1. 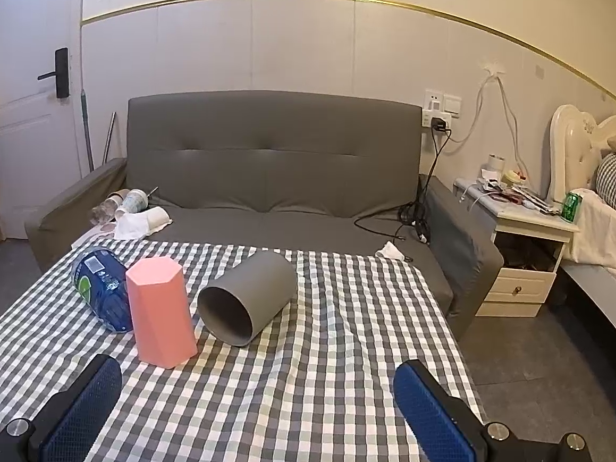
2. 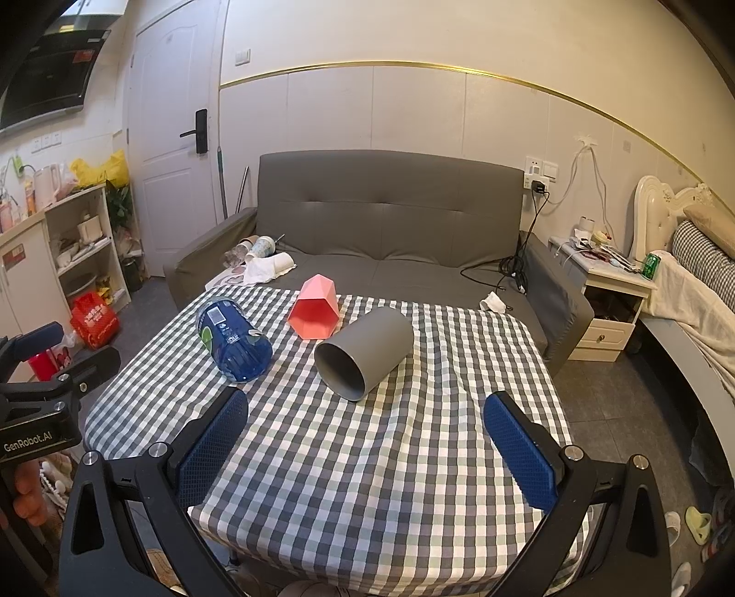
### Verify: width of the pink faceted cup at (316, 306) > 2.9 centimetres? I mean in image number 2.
yep

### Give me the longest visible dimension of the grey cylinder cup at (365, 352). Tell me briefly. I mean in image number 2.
Looks like 12 centimetres.

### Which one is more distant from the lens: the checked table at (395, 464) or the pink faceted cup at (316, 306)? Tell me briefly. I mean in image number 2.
the pink faceted cup

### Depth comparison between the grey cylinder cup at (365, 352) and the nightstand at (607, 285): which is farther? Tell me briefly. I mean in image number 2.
The nightstand, I'd say.

